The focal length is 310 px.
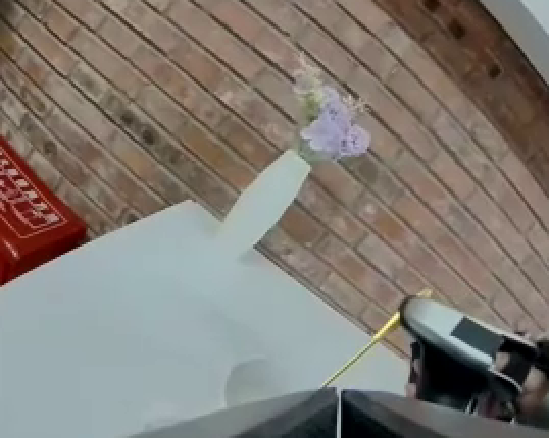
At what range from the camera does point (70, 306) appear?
0.880ft

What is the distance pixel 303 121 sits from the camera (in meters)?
0.465

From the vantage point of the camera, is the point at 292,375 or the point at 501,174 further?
the point at 501,174

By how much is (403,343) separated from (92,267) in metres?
0.672

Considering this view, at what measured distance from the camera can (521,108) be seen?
1.720 ft

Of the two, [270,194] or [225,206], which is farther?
[225,206]

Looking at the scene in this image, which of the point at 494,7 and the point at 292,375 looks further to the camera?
the point at 494,7

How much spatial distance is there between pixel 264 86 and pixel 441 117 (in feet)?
1.200

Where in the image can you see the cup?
[241, 384]

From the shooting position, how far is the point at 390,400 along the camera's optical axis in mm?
86

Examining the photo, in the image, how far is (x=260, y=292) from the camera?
530 mm

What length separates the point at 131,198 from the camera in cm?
68.0

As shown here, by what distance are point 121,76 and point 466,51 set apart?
0.726 metres

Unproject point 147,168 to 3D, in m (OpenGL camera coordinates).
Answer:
(-0.272, 0.109, -0.660)

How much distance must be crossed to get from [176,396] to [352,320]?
503 millimetres

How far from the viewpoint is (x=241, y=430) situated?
72 millimetres

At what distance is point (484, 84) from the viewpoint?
0.529m

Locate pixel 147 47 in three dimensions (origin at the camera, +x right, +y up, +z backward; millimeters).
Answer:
(-274, 356, -606)
